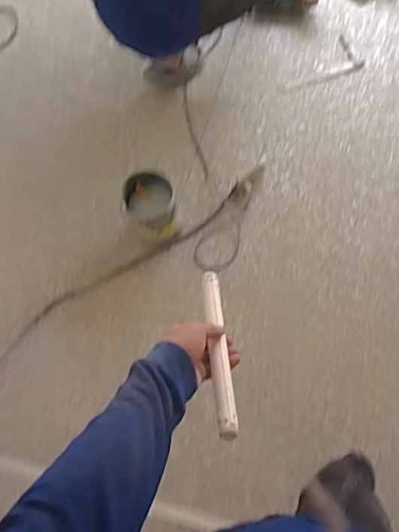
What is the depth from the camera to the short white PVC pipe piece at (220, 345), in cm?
68.5
